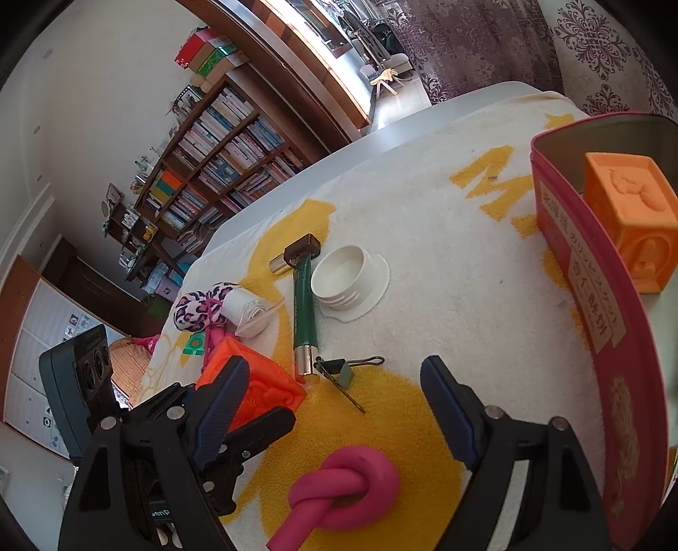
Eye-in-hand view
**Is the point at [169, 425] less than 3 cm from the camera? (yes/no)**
no

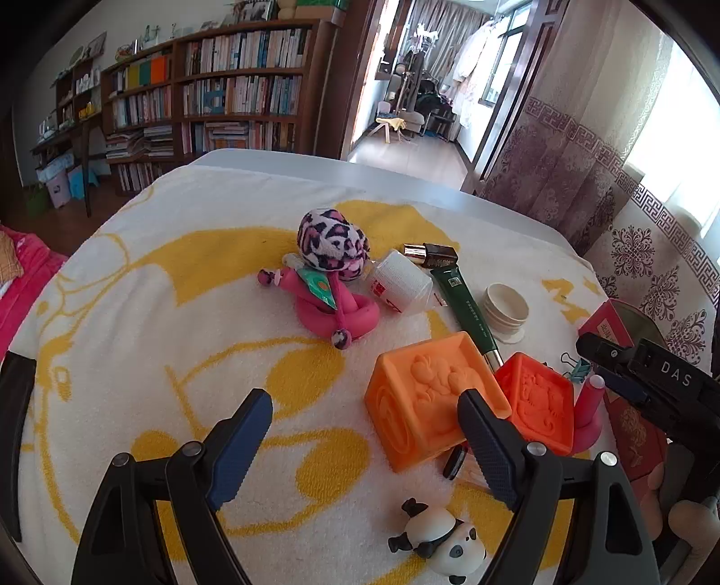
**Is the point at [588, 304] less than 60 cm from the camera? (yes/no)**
yes

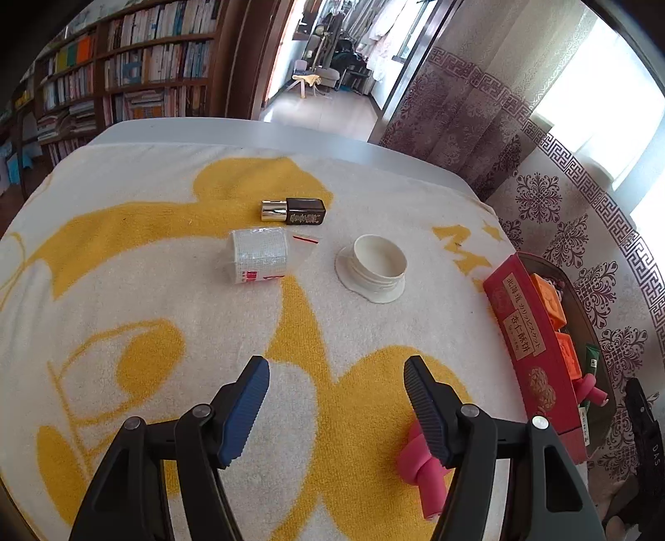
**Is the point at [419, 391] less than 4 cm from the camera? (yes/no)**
no

